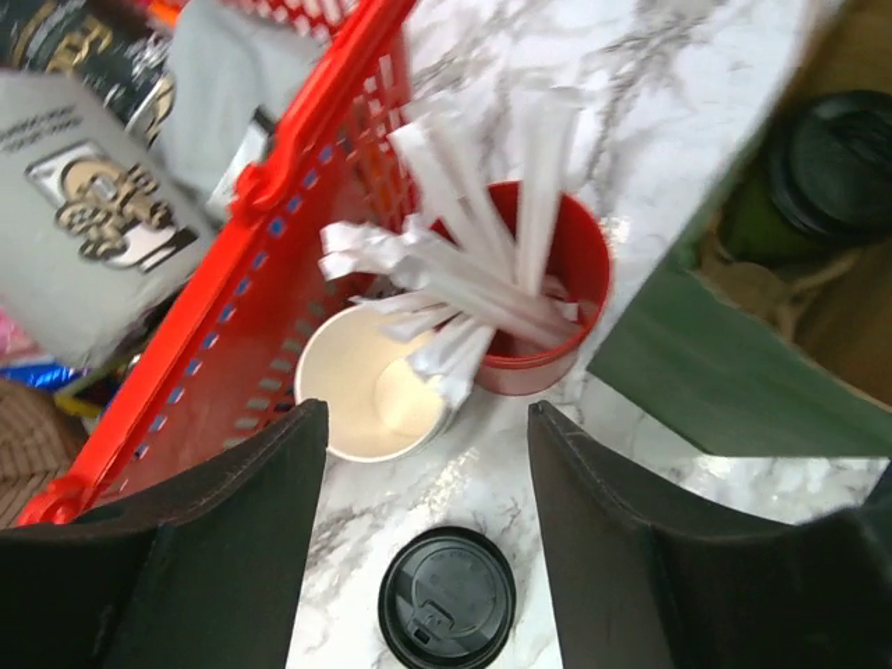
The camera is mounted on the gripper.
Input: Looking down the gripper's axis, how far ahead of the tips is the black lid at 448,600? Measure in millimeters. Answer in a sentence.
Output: Counting only the direction the gripper points, the black lid at 448,600 is ahead of the jaw tips by 22 mm.
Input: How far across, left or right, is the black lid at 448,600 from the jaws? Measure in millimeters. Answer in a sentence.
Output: The arm's lateral step to align the jaws with the black lid at 448,600 is 5 mm right.
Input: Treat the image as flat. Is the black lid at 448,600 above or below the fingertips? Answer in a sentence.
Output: The black lid at 448,600 appears below the fingertips in the image.
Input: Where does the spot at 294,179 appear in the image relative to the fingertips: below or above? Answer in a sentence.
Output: The spot at 294,179 appears above the fingertips in the image.
